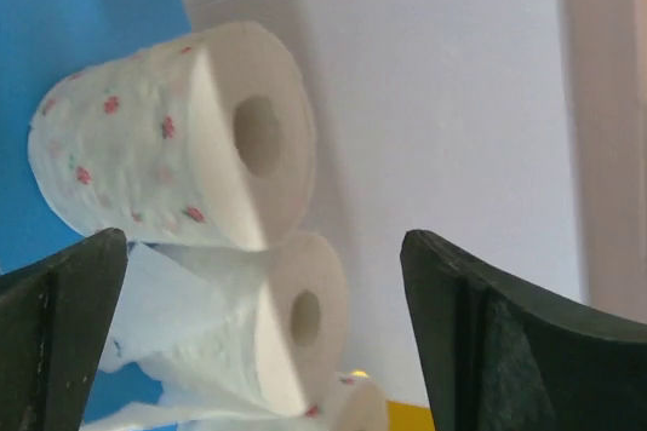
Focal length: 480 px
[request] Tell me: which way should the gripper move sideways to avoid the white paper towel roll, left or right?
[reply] right
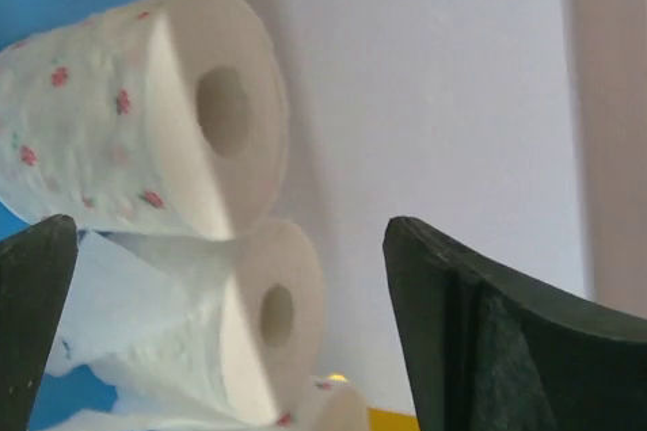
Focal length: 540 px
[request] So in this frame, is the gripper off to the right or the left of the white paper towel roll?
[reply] right
